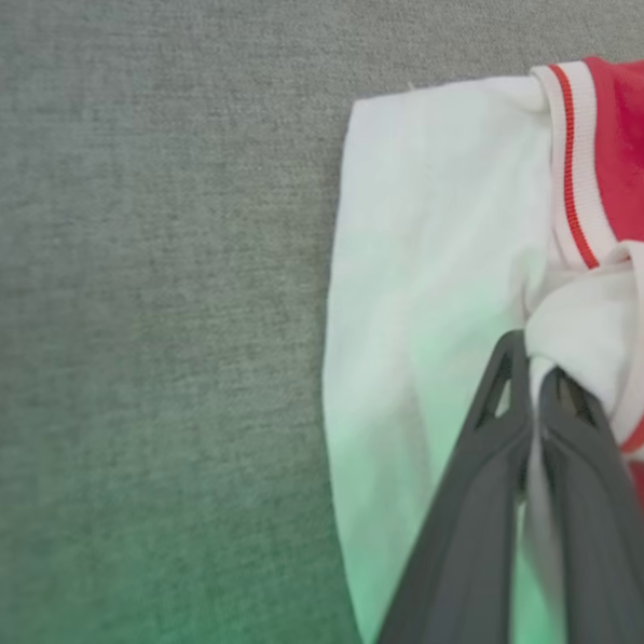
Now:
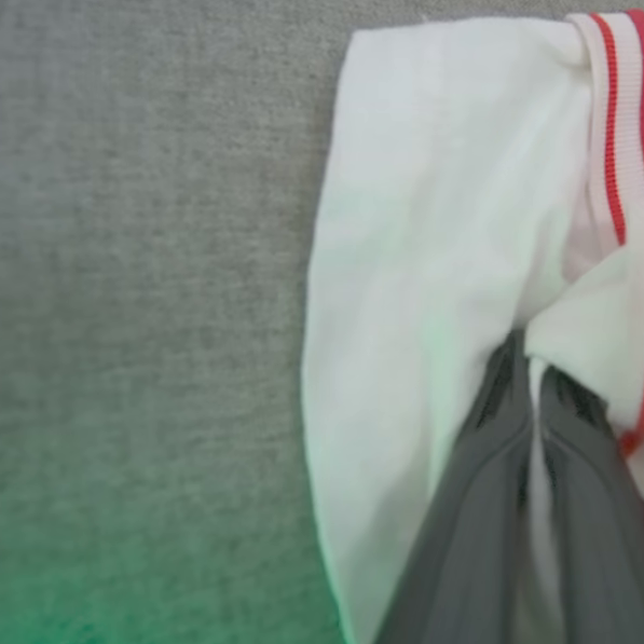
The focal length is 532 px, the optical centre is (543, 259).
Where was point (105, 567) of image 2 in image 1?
[188, 518]
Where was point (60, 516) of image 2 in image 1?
[155, 483]
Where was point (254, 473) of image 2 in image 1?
[290, 450]
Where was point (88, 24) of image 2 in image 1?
[147, 113]
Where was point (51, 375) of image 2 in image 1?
[142, 384]
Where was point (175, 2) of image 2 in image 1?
[211, 88]
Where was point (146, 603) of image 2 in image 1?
[217, 543]
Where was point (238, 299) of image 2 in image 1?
[273, 322]
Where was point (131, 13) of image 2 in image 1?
[178, 101]
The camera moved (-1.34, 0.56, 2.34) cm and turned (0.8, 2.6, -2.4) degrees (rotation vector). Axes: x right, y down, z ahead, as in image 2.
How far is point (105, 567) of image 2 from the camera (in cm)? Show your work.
Match in image 1: (188, 518)
Lens distortion: too large to triangulate
Depth by eye ≈ 6.1 cm
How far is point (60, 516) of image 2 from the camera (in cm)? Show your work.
Match in image 1: (155, 483)
Lens distortion: too large to triangulate
Depth by eye ≈ 6.1 cm
